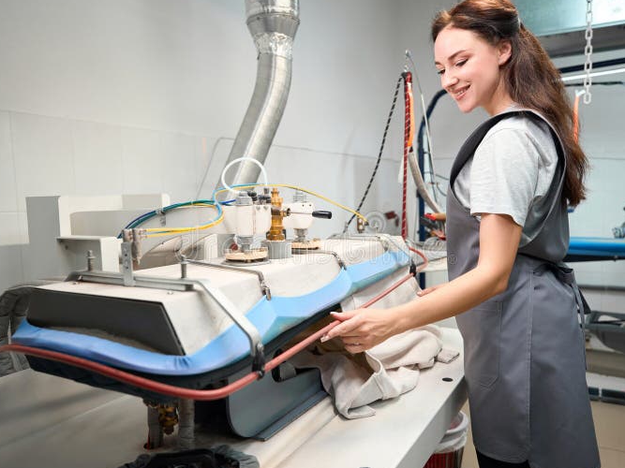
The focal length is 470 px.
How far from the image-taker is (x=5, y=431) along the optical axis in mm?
1020

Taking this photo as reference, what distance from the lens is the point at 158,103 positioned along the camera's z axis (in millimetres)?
1687

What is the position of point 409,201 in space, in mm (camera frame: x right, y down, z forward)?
(863, -286, 4156)

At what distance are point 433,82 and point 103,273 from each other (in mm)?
3682

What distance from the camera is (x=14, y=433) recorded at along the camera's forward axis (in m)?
1.02

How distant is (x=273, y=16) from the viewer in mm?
1656

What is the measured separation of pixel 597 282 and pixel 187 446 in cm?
359

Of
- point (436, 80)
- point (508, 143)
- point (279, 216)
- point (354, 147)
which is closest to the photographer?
point (508, 143)

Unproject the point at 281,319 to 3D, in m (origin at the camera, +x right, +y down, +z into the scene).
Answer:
(-0.05, 0.15, 0.83)

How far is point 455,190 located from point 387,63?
3.12 m

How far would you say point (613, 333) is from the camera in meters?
2.73

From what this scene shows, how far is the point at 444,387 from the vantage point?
1.13 metres

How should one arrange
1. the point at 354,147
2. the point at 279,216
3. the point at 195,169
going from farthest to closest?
the point at 354,147 → the point at 195,169 → the point at 279,216

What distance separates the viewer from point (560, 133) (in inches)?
37.1

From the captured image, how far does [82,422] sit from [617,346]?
2.90m

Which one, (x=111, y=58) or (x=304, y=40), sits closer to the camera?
(x=111, y=58)

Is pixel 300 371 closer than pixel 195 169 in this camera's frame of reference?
Yes

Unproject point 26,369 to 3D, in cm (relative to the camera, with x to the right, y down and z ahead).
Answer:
(-64, 30, 106)

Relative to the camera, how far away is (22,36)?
1273 mm

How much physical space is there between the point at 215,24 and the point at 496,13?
1.35 meters

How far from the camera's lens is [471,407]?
1.03m

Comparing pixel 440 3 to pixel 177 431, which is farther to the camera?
pixel 440 3

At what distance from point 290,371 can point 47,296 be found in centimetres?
50
